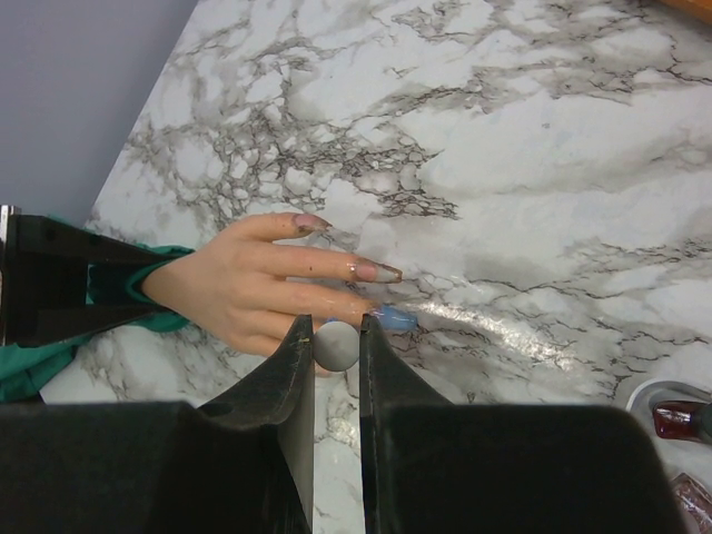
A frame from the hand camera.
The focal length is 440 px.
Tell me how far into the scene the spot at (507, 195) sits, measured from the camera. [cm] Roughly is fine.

Estimated at 28 centimetres.

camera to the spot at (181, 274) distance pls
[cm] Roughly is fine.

30 centimetres, roughly.

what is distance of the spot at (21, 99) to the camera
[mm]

563 millimetres.

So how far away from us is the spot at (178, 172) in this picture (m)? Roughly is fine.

It's 0.52 metres away.

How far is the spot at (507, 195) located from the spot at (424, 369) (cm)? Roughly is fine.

About 13 centimetres.

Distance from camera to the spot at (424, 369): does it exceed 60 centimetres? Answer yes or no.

No

